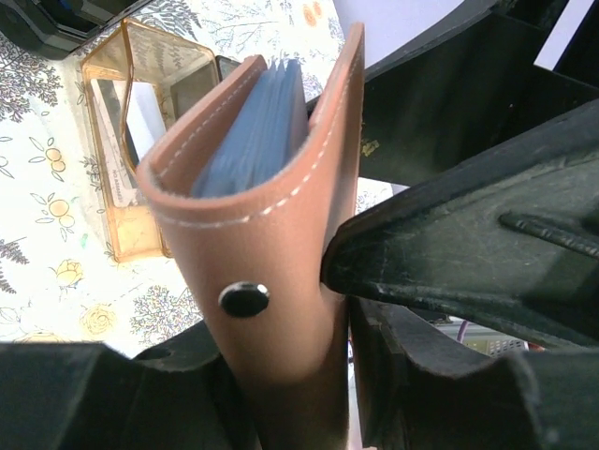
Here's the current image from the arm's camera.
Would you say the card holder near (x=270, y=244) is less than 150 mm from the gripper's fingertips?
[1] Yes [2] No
1

